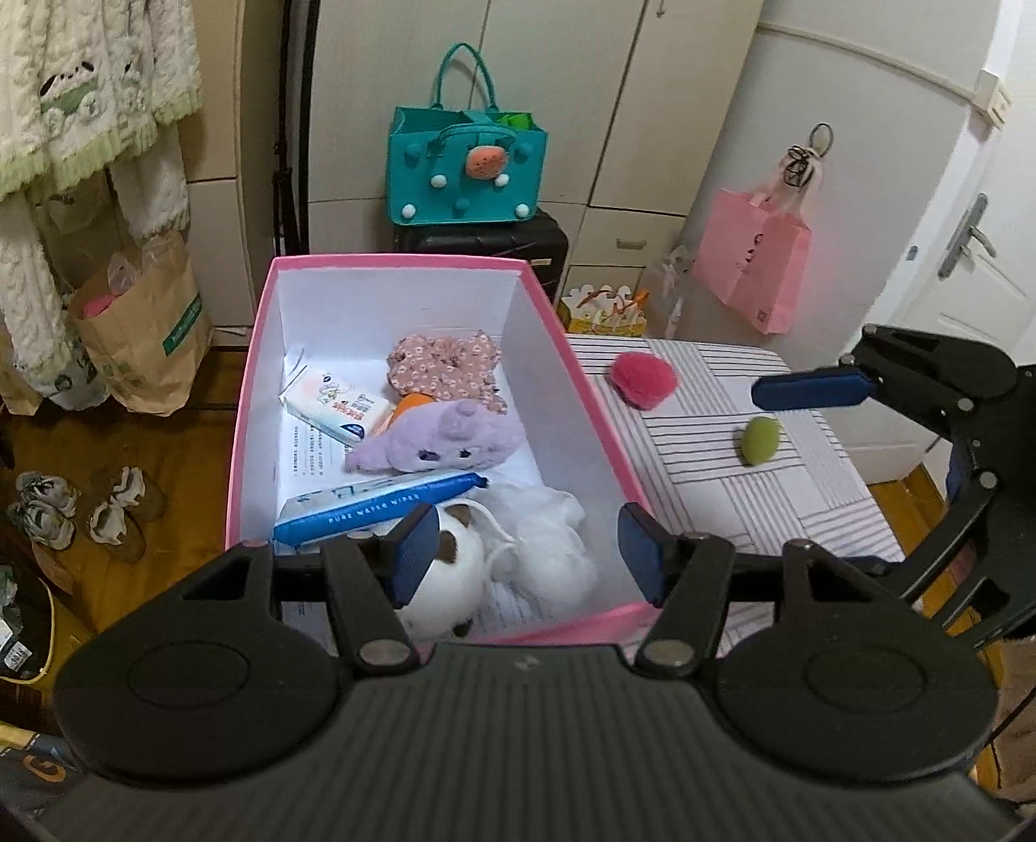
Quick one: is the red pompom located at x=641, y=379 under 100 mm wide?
yes
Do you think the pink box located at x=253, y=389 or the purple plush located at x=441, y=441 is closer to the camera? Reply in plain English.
Between the pink box located at x=253, y=389 and the purple plush located at x=441, y=441, the lens is nearest to the pink box.
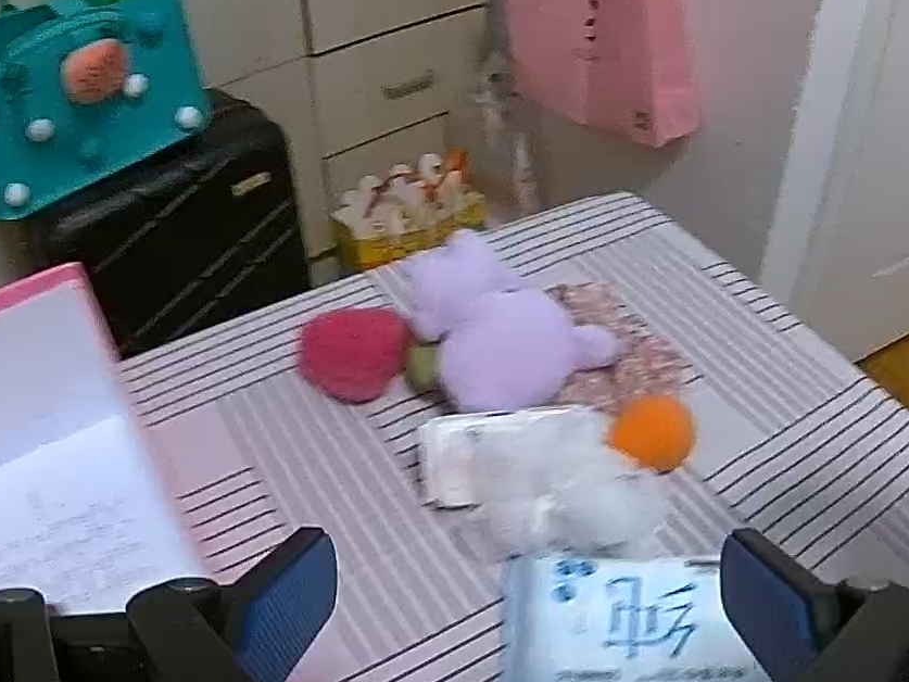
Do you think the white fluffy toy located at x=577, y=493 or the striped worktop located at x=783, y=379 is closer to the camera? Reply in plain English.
Between the white fluffy toy located at x=577, y=493 and the striped worktop located at x=783, y=379, the lens is nearest to the white fluffy toy.
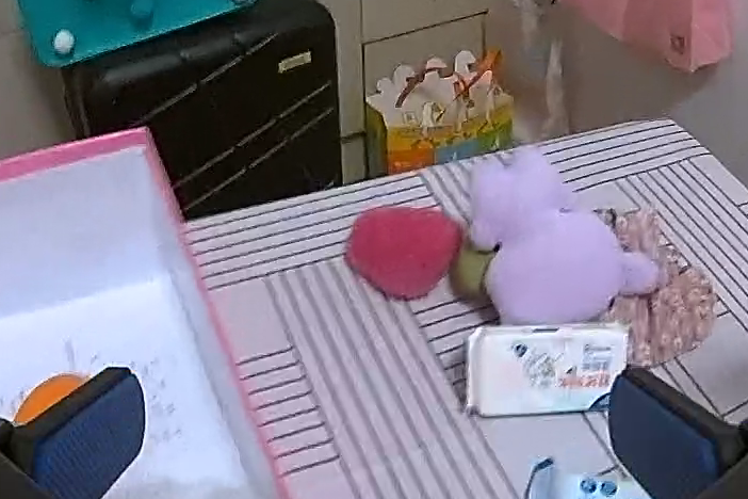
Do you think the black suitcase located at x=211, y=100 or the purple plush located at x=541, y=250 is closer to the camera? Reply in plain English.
Between the black suitcase located at x=211, y=100 and the purple plush located at x=541, y=250, the lens is nearest to the purple plush.
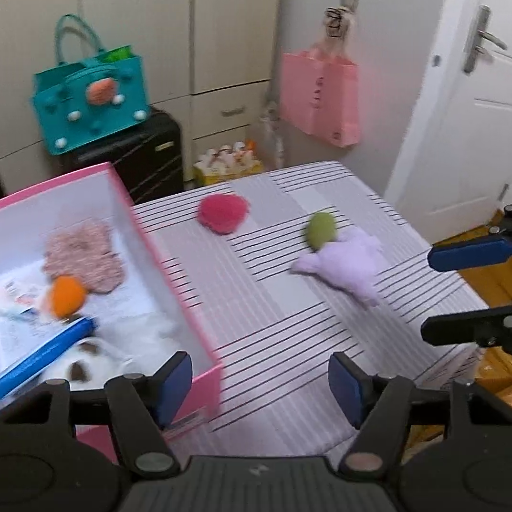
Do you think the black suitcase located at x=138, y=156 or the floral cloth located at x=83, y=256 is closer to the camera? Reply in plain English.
Between the black suitcase located at x=138, y=156 and the floral cloth located at x=83, y=256, the lens is nearest to the floral cloth.
